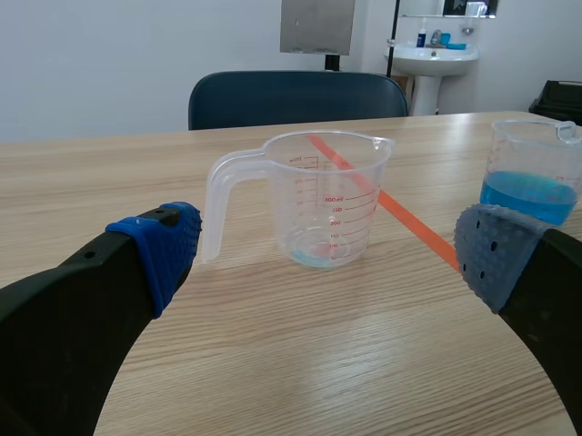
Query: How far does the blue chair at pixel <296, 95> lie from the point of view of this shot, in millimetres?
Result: 693 millimetres from the camera.
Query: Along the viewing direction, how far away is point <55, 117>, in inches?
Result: Estimated at 52.8 inches.
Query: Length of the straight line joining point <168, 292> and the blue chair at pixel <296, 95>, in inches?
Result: roughly 25.6 inches
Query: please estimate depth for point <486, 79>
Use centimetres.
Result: Roughly 218.3 centimetres.
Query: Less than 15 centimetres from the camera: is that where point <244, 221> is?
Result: No.
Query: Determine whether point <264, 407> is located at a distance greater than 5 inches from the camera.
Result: Yes.
